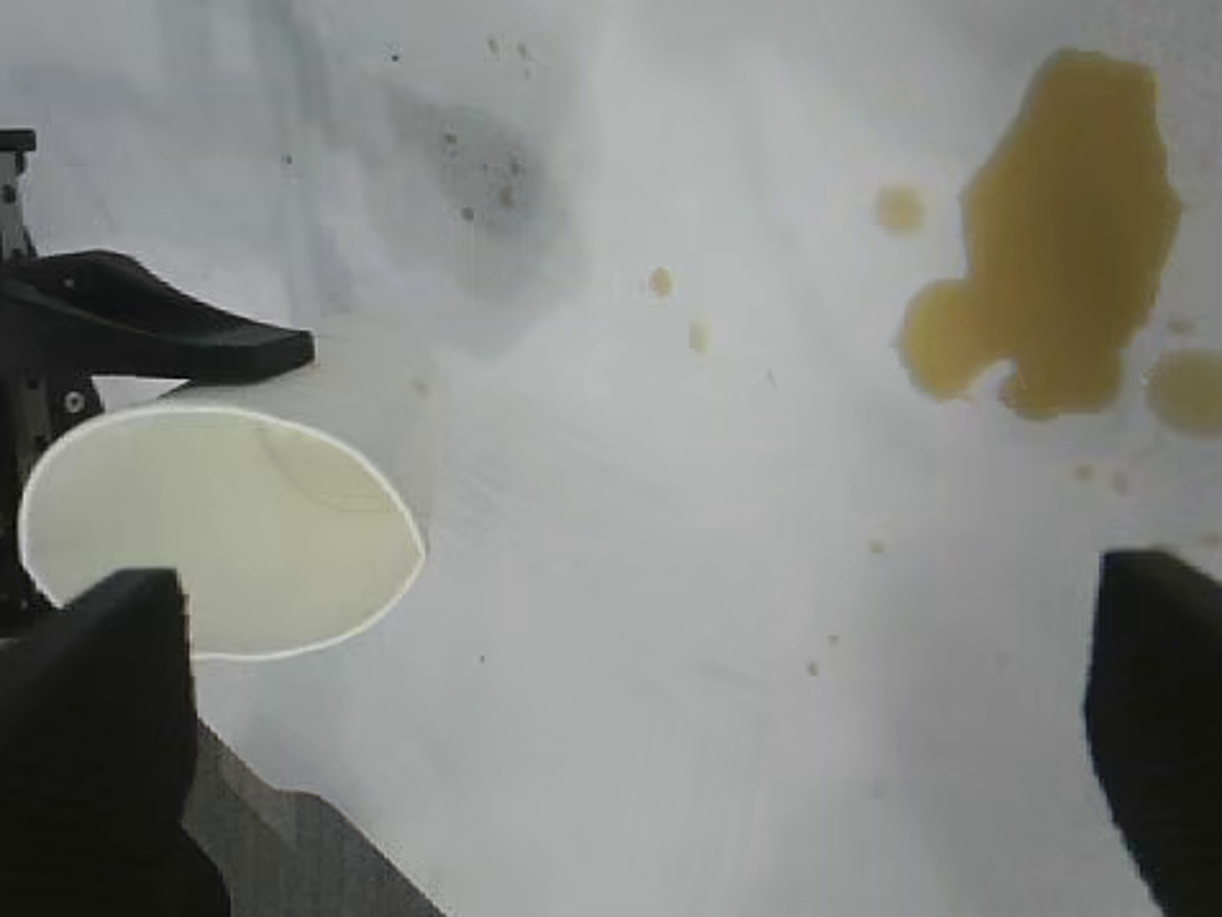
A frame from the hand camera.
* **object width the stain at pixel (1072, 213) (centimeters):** 4
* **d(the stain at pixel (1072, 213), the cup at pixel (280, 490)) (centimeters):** 18
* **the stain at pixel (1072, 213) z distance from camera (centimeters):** 26
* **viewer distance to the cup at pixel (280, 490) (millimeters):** 302
